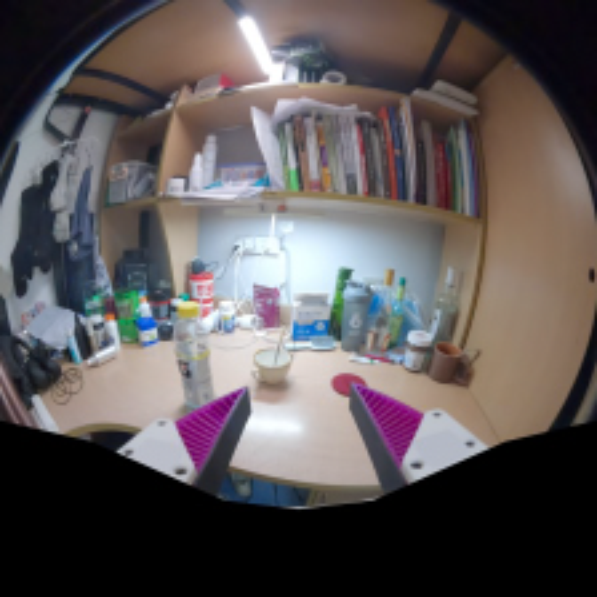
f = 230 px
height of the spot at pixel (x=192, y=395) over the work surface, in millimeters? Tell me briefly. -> Its height is 48 mm.
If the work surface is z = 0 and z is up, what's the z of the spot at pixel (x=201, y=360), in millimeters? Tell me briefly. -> Its height is 130 mm.
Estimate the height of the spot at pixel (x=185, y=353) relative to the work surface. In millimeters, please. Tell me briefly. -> It's 148 mm up.
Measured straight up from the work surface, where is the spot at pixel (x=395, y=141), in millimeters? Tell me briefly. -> Its height is 660 mm.
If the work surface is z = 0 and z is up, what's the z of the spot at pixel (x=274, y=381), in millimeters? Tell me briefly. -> It's 15 mm up.
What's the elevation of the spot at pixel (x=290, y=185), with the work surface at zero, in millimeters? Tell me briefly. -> It's 502 mm up.
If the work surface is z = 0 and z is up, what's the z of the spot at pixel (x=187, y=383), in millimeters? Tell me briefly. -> Its height is 77 mm.
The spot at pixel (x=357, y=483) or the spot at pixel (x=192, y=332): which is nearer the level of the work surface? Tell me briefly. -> The spot at pixel (x=357, y=483) is lower.
